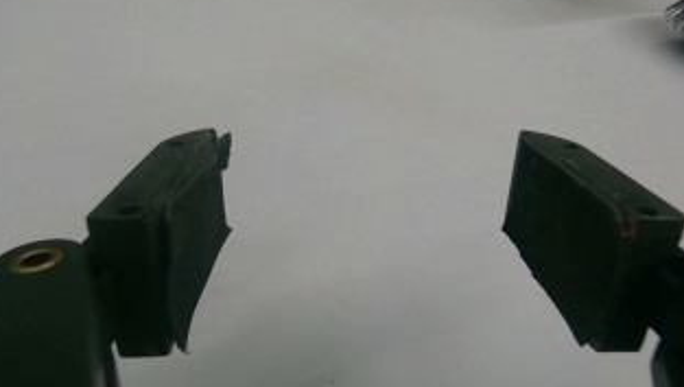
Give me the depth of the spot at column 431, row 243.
16.6 cm
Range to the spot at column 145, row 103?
19.9 cm
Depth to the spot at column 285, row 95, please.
21.6 cm
